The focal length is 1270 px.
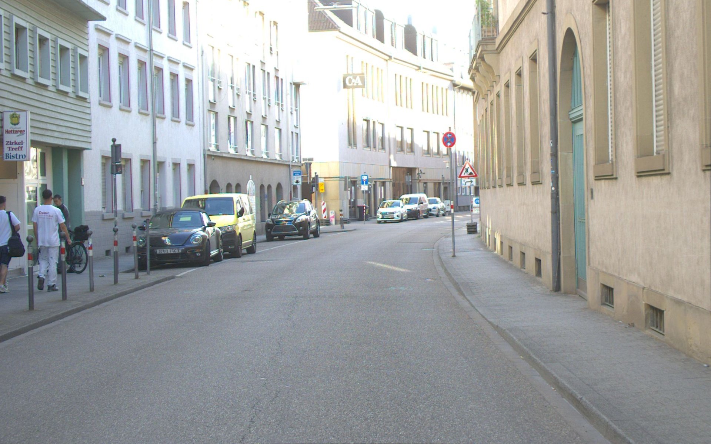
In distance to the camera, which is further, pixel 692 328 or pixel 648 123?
pixel 648 123

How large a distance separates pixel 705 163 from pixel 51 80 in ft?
66.8

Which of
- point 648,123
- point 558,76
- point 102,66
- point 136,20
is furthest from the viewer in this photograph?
point 136,20

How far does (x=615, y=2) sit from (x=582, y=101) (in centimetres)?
375

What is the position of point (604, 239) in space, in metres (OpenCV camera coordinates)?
(3.25, 0.29, 16.39)

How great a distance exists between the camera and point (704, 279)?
10.9 m

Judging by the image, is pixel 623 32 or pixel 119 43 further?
pixel 119 43

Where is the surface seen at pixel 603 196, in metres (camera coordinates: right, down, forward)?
(3.21, -0.27, 16.29)

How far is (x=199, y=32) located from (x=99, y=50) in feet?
47.5

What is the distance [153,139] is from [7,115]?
1499 centimetres

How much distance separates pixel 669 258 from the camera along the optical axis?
485 inches

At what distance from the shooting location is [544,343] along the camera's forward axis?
12.7 metres

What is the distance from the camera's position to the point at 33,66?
2730cm

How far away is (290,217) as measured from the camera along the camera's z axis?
174 feet

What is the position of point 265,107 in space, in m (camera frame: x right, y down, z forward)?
(-4.05, -5.04, 58.59)

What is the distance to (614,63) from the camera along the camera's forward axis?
15987 mm

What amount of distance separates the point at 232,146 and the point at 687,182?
1629 inches

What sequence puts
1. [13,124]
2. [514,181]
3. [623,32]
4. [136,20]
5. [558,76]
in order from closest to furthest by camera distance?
1. [623,32]
2. [558,76]
3. [13,124]
4. [514,181]
5. [136,20]

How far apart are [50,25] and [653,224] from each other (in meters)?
18.7

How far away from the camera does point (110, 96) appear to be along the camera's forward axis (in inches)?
1387

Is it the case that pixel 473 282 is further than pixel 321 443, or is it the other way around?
pixel 473 282

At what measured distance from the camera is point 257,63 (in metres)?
57.5

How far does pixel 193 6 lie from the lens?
151ft
